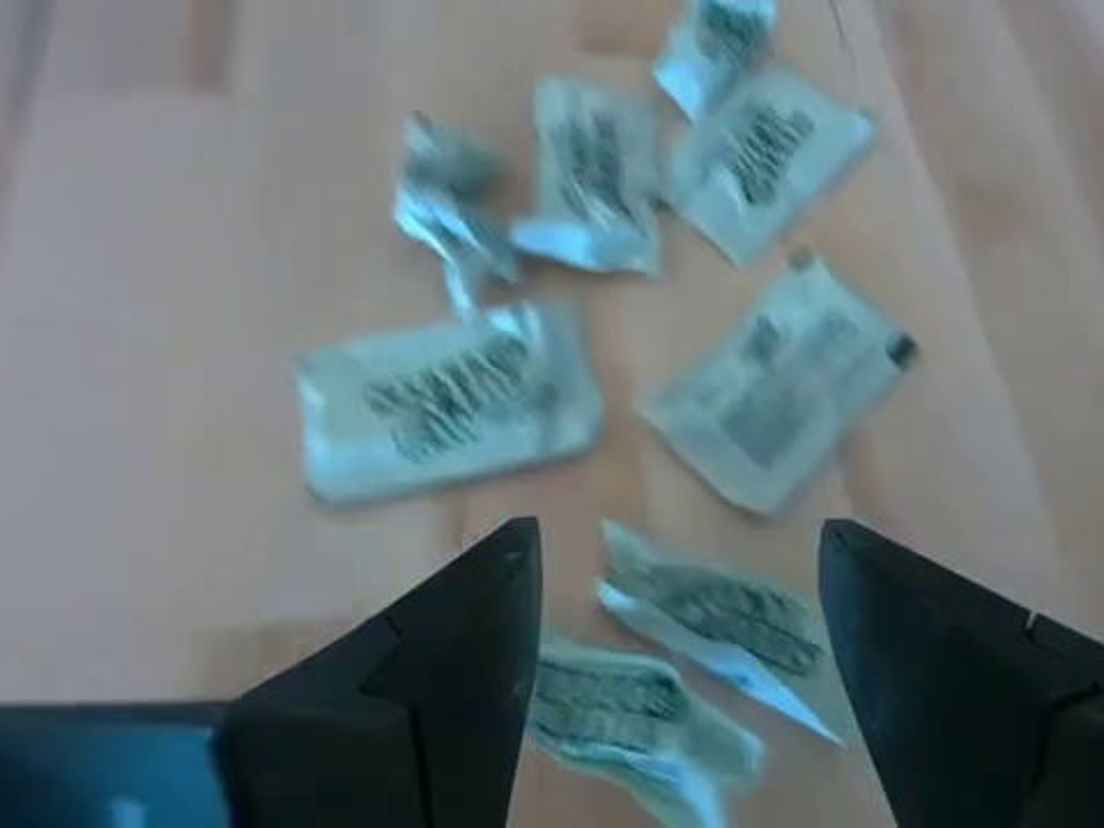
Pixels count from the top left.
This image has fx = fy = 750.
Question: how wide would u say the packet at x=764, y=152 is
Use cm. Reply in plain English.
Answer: That'd be about 3.6 centimeters.

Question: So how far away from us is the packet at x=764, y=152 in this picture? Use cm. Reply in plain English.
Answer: Roughly 19.0 centimeters.

